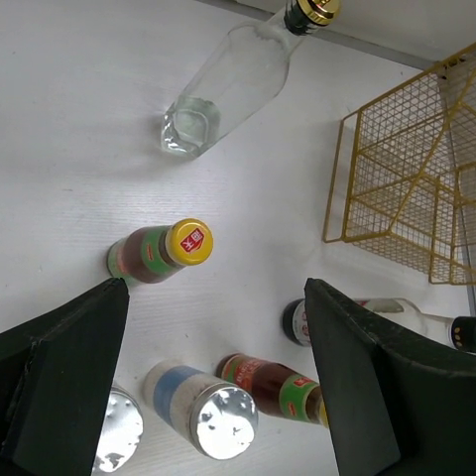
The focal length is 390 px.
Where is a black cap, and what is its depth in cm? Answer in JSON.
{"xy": [471, 332], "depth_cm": 32.0}
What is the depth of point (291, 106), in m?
0.580
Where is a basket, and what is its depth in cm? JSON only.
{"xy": [444, 202], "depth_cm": 72.9}
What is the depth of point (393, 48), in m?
0.734
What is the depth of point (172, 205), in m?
0.470
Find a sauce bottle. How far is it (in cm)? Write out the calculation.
Pixel: (284, 394)
Endpoints: (268, 413), (280, 364)
Apparent span = √((280 − 268)² + (413 − 364)²) = 50 px
Actual span ≈ 4.8 cm
Depth = focal length × actual span ÷ apparent span = 390 × 4.8 ÷ 50 = 37.4 cm
